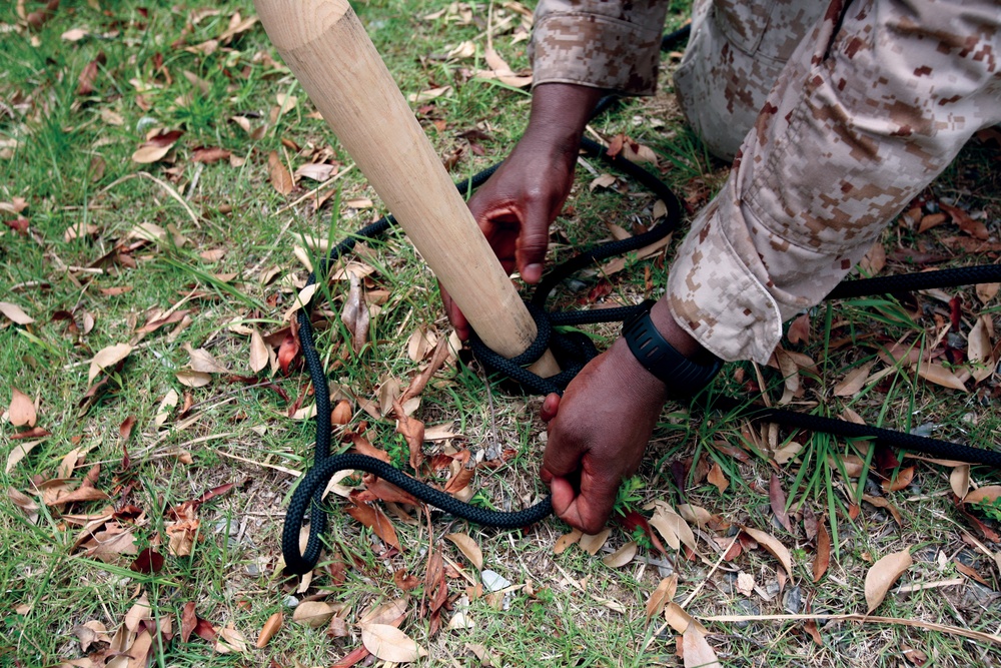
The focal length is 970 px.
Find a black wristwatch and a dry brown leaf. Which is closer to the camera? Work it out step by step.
Black wristwatch: pixel (667, 356), depth ~ 59.7 cm
Dry brown leaf: pixel (355, 314), depth ~ 75.5 cm
Depths: 59.7 < 75.5
Closer: black wristwatch
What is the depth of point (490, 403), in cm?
70.8
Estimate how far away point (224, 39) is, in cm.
102.7
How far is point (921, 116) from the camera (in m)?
0.51
